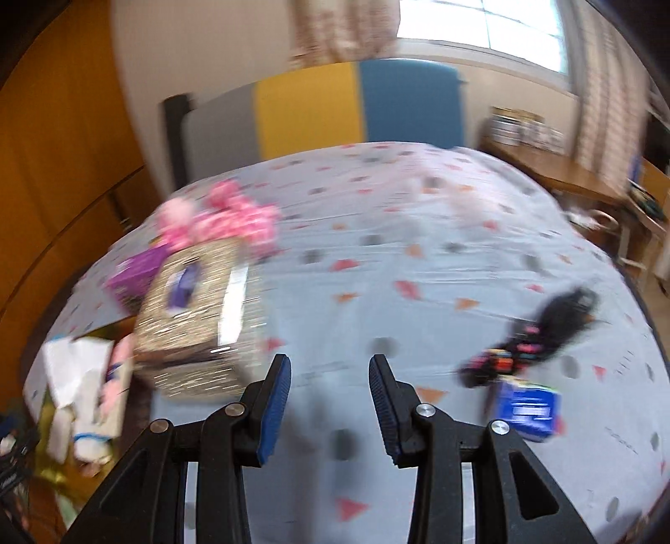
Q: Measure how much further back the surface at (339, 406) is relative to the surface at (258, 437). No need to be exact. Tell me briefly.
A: Just about 7 inches.
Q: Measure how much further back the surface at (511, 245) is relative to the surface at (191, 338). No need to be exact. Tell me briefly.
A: Just about 6 inches.
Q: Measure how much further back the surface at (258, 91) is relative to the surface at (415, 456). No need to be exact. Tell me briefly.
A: Just about 26 inches.
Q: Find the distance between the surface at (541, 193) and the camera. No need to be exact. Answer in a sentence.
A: The depth is 18 inches.
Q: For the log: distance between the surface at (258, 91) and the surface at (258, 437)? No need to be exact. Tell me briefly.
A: Approximately 42 inches.
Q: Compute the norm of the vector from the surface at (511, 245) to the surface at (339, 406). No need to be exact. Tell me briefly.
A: About 14 inches.
